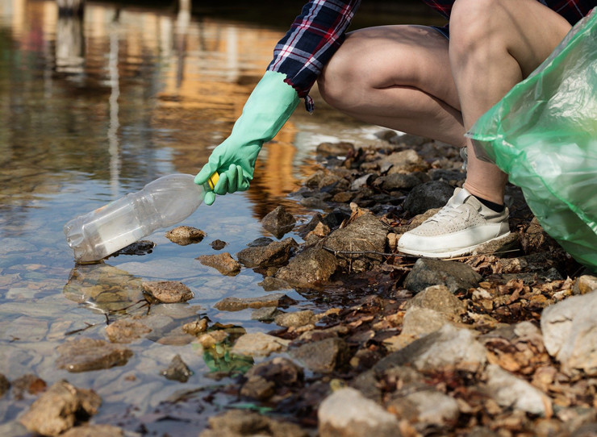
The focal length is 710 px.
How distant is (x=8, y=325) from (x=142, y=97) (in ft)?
14.7

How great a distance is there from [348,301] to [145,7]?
19936 mm

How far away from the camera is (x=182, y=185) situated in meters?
3.06

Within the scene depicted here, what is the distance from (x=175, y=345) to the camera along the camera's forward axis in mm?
1983

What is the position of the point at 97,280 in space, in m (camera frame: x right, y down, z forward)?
(-0.71, 0.22, 2.47)

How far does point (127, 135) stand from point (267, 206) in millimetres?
1745

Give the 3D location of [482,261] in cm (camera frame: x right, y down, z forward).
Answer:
(66, 16, 254)

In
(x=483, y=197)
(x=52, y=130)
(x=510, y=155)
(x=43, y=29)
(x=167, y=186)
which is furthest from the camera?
(x=43, y=29)

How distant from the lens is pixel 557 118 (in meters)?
2.17

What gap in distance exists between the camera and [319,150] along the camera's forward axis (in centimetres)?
472

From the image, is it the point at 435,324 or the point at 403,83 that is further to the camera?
the point at 403,83

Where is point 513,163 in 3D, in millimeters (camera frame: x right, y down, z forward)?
(650, -167, 2133)

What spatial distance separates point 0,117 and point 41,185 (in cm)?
185

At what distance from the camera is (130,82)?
7000 millimetres

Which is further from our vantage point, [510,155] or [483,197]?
[483,197]

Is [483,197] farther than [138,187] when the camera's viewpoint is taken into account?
No

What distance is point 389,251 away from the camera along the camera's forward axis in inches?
108

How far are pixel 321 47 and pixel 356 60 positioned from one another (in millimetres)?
175

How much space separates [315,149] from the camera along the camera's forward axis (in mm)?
4789

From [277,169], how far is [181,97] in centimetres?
250

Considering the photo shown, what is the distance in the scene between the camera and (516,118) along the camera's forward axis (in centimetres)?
216

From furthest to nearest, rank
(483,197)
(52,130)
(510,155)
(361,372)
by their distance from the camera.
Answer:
(52,130), (483,197), (510,155), (361,372)

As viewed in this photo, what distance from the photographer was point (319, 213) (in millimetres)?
3396
